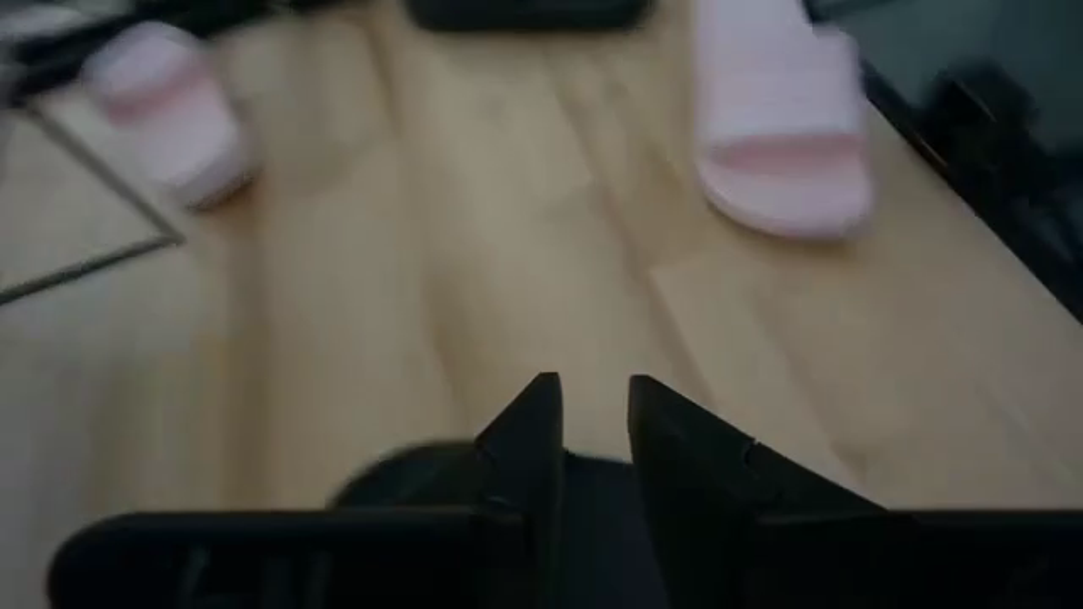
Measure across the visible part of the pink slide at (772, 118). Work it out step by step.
Physical size ~ 9.7 cm
Opposite edges: (695, 120), (863, 117)
Size in pixels = sqrt((863 - 695)**2 + (120 - 117)**2) = 168 px
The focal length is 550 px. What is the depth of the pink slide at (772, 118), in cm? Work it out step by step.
Distance from the camera = focal length * physical size / size in pixels = 550 * 9.7 / 168 = 31.8 cm
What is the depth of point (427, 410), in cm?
32.0
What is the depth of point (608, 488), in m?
0.257
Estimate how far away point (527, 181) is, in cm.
39.6
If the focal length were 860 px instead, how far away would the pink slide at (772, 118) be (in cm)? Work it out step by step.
Distance from the camera = focal length * physical size / size in pixels = 860 * 9.7 / 168 = 49.7 cm
